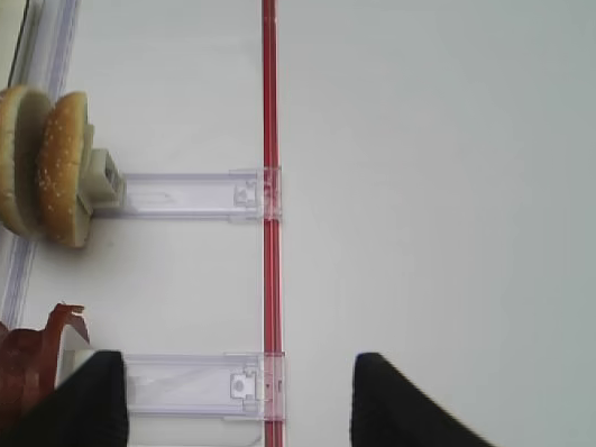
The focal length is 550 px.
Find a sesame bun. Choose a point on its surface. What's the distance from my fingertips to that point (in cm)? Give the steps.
Where the fingertips would meet: at (239, 394), depth ≈ 11.9 cm
Sesame bun: at (16, 116), depth ≈ 29.3 cm
Forward = object depth − fingertip depth = 29.3 − 11.9 = 17.4 cm
Right of the fingertips ≈ -11.9 cm
Down from the fingertips ≈ -10.0 cm
Total distance = √(forward² + right² + down²) = √(17.4² + (-11.9)² + (-10.0)²) = 23.3 cm
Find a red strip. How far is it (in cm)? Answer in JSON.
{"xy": [273, 281], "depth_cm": 35.0}
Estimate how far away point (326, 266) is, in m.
0.354
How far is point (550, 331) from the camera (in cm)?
33.3
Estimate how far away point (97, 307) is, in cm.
34.5
